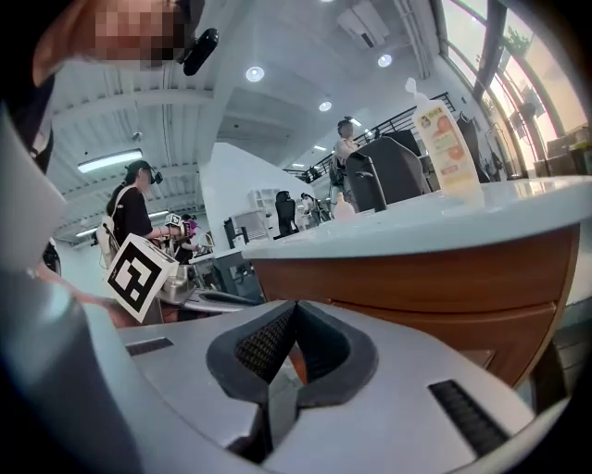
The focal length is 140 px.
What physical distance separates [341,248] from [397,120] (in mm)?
6666

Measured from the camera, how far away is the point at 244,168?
150.32 inches

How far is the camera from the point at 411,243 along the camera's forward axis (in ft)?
0.299

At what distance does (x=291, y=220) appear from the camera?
2.348m

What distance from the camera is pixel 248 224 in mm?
1820

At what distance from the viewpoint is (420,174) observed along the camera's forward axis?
530 millimetres

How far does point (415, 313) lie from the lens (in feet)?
0.362

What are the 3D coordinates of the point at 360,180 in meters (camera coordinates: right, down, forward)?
(0.383, -0.334, 0.744)

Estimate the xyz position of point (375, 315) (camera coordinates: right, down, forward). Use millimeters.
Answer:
(97, 96, 145)

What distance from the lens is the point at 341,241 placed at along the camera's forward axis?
14.4 centimetres

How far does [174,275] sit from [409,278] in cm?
25.4

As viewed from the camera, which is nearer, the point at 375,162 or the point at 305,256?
the point at 305,256

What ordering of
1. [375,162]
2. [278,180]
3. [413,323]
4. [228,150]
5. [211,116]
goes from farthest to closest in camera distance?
[278,180]
[228,150]
[211,116]
[375,162]
[413,323]

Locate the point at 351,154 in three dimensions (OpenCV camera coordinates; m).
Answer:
(0.324, -0.480, 0.707)

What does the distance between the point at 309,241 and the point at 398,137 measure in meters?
1.817

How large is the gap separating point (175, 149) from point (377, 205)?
3418 mm

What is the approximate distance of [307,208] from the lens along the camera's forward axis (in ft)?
15.070

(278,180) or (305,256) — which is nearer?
(305,256)

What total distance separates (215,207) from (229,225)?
0.577 meters

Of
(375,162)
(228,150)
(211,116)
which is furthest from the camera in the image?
(228,150)

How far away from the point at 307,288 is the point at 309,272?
1.48 inches

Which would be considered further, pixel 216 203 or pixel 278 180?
pixel 278 180

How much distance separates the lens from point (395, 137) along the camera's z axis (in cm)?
112.9
